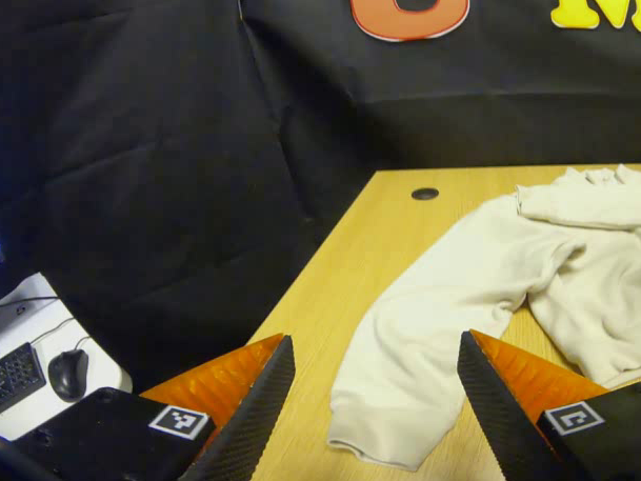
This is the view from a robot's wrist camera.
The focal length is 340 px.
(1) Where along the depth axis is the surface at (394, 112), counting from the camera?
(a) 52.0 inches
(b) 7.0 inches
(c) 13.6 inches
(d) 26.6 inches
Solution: (d) 26.6 inches
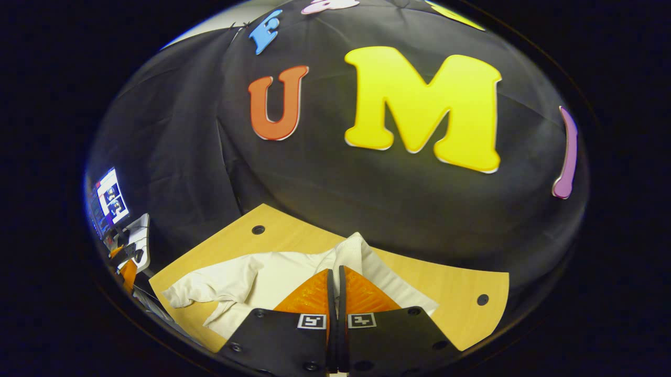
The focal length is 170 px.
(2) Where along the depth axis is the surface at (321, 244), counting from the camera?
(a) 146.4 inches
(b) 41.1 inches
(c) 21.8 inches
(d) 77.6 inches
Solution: (c) 21.8 inches
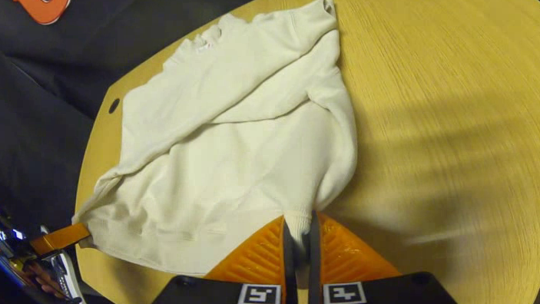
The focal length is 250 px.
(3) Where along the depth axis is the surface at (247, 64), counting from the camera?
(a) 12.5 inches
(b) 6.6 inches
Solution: (a) 12.5 inches
